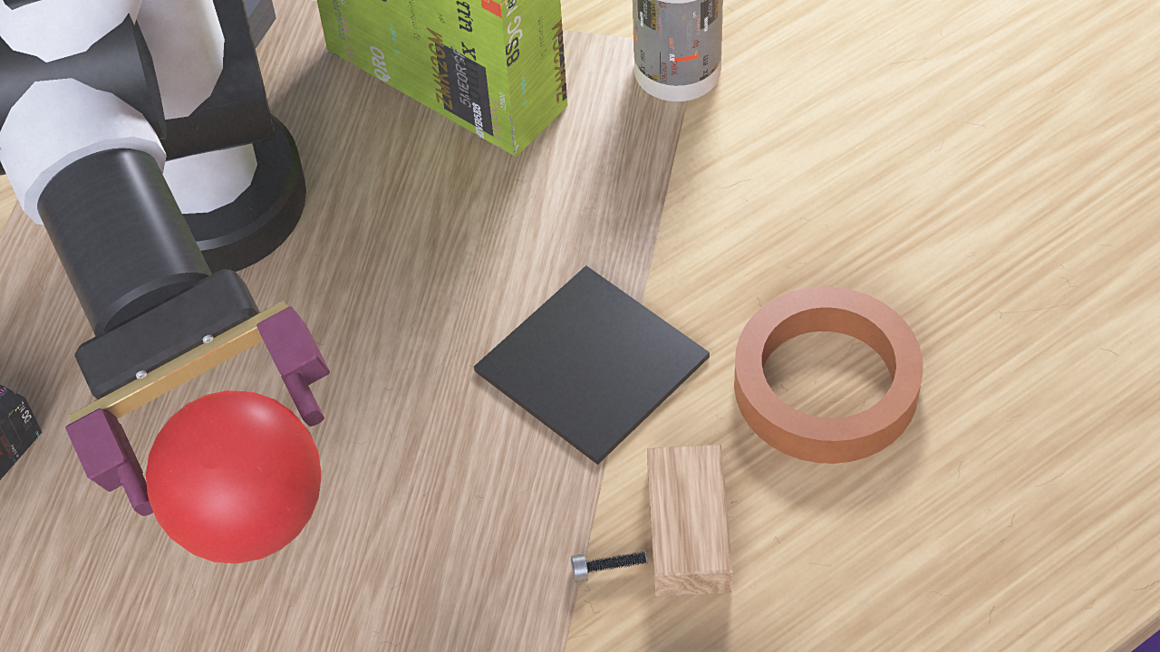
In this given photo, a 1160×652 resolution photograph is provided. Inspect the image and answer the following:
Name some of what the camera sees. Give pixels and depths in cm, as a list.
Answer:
- block (689, 521): 106.8 cm

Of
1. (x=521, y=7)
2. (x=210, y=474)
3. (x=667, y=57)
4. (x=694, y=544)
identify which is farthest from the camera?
(x=667, y=57)

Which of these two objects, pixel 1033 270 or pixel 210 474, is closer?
pixel 210 474

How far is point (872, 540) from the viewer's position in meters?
1.086

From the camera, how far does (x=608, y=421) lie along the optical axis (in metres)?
1.130

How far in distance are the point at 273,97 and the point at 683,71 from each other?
268 mm

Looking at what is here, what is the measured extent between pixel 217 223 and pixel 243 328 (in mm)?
297

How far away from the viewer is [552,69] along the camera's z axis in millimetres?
1234

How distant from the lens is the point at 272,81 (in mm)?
1300

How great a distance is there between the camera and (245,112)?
112.1cm

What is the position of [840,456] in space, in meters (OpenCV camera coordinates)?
(0.146, 0.073, 1.110)

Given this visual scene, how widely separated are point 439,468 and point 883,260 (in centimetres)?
29.7

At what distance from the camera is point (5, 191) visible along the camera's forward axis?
4.119ft

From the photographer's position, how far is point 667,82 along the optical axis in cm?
126.2

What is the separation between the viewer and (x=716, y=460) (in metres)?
1.089

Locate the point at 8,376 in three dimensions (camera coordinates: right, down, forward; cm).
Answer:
(-33.7, 3.0, 117.2)

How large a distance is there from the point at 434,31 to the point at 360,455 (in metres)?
0.268

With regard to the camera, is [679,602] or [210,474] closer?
[210,474]
